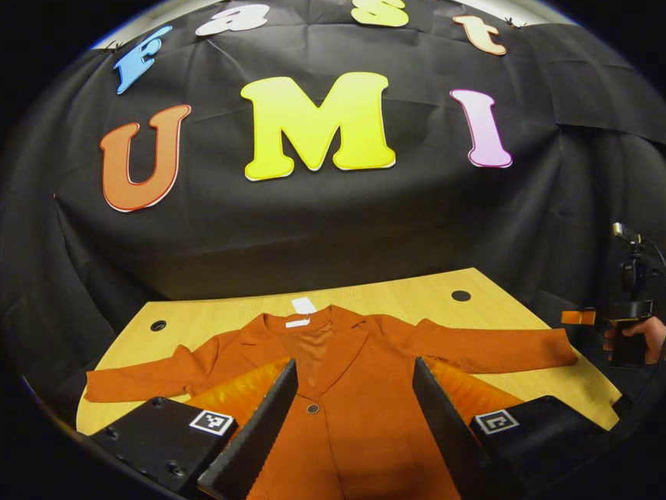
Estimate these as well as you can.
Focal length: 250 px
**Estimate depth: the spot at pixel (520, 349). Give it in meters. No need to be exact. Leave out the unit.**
0.35

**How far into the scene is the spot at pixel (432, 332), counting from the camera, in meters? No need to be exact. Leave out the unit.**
0.45

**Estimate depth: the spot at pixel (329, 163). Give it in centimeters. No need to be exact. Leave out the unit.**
53

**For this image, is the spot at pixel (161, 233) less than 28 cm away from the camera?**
Nope

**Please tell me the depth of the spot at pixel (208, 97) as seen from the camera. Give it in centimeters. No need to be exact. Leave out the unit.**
45

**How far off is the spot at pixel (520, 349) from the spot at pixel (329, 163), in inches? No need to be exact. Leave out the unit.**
24

